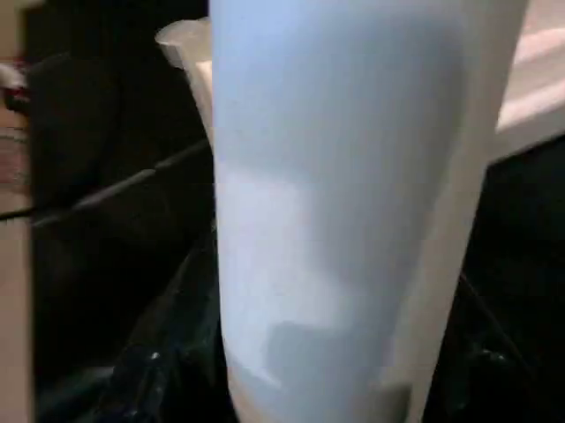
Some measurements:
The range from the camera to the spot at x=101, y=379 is 19 centimeters.
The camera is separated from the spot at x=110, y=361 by 20 centimeters.
